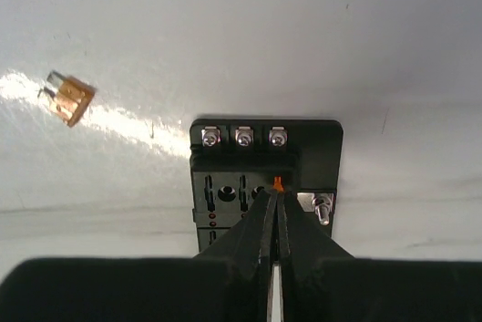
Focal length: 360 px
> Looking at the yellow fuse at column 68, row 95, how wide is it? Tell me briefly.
Just about 2.0 cm.
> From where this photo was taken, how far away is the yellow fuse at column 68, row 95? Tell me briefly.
Around 15.4 cm.
